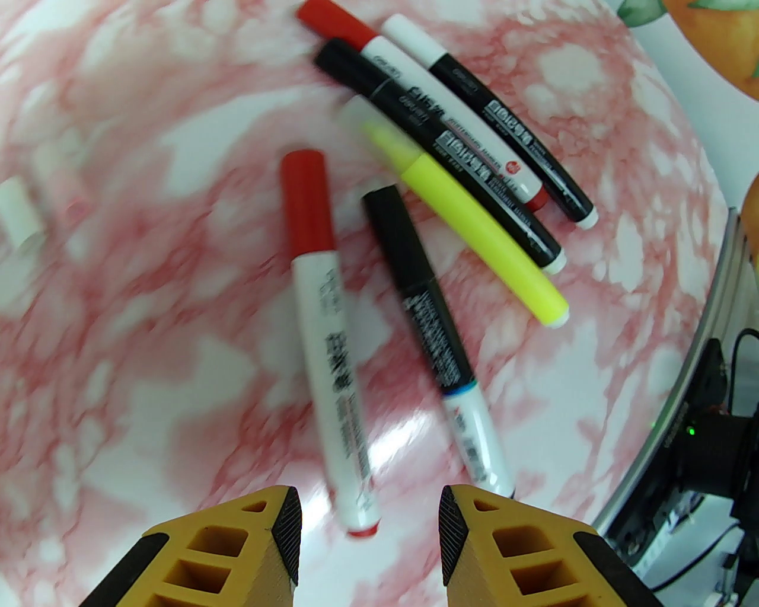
From the fingertips, the distance to the white pen at (329, 367) comes to 4.7 cm.
In the gripper's forward direction, the gap from the tips to the black cap at (395, 236) measures 7.9 cm.
Aligning the claw with the yellow pen at (475, 232) in the end effector's frame takes 5.2 cm right and 3.8 cm up.
The straight-line distance between the gripper tips and the red pen cap at (305, 201) is 9.3 cm.
